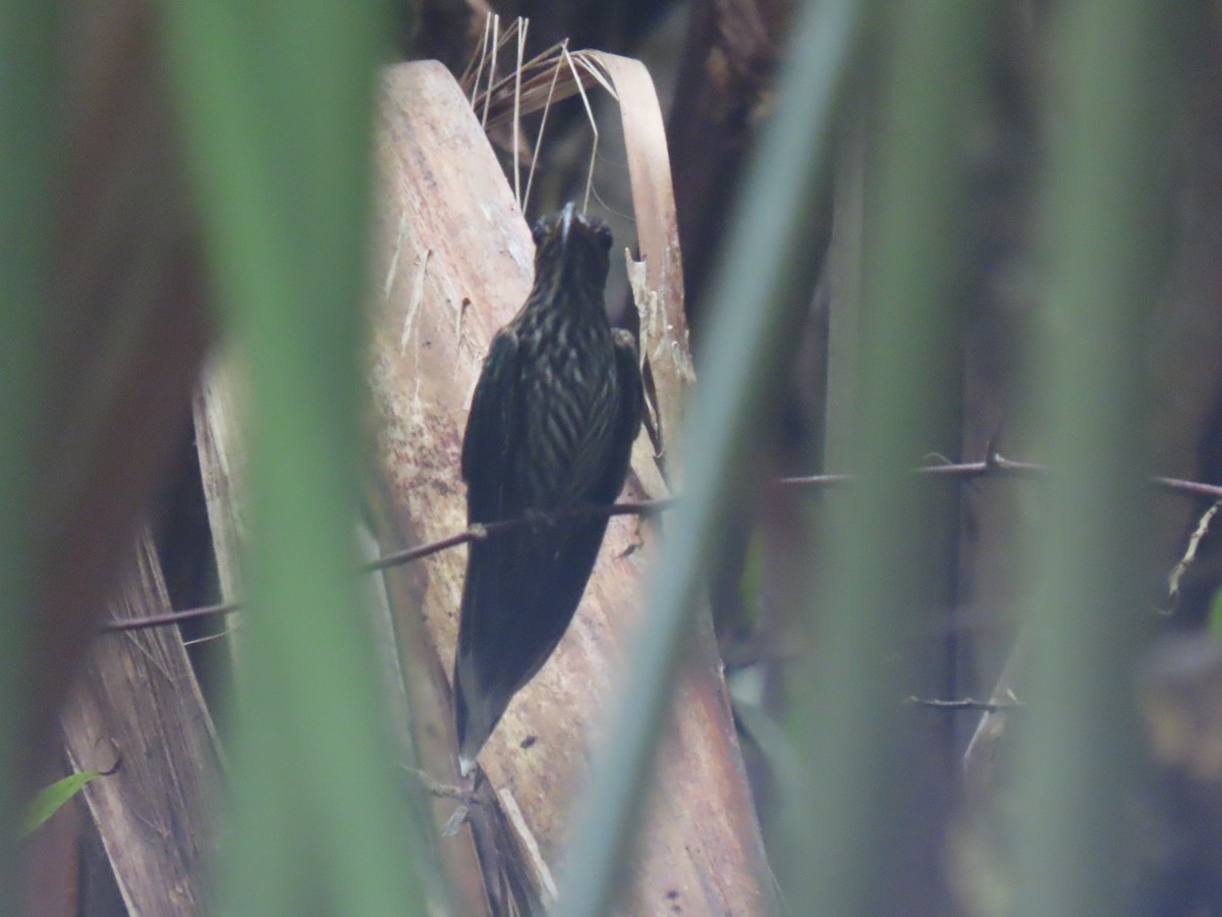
Measure the thin twig seen at (964, 704) to the point at (728, 360), straight line.
19.1 centimetres.
What's the depth of the dark bird in this frame?
40.7 centimetres.
Which one is closer up, the point at (118, 256) or the thin twig seen at (964, 704)?
The point at (118, 256).
